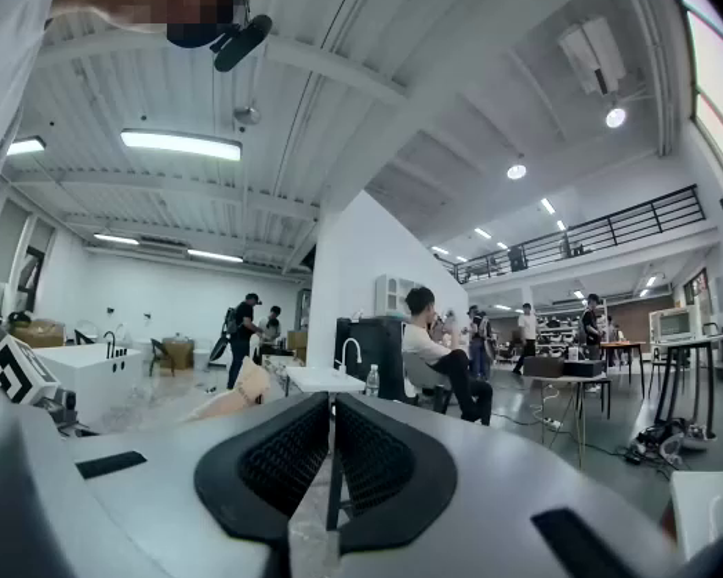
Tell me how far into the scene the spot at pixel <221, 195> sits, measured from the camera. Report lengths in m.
2.114
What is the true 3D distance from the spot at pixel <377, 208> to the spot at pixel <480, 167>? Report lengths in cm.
427.6
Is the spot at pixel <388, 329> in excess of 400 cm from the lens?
no
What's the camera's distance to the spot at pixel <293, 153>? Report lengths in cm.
179.4
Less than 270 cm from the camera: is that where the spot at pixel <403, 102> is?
yes
